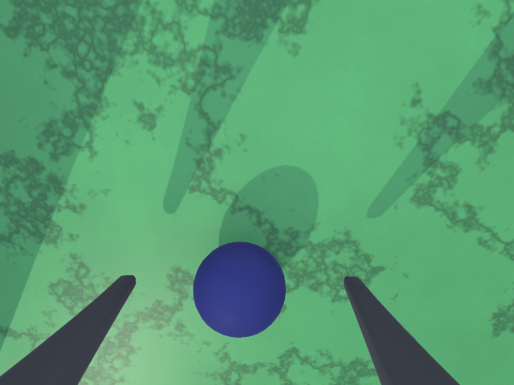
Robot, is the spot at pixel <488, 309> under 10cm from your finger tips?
No.

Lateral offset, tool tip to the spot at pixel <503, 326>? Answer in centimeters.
Right by 14.2cm.

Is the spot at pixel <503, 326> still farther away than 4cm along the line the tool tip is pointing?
No.

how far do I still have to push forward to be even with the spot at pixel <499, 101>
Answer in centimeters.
2.3cm.

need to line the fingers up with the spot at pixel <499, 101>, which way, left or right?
Right.

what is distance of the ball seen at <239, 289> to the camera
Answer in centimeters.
14.1cm.

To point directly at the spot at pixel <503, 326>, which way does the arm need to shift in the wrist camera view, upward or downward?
Down.

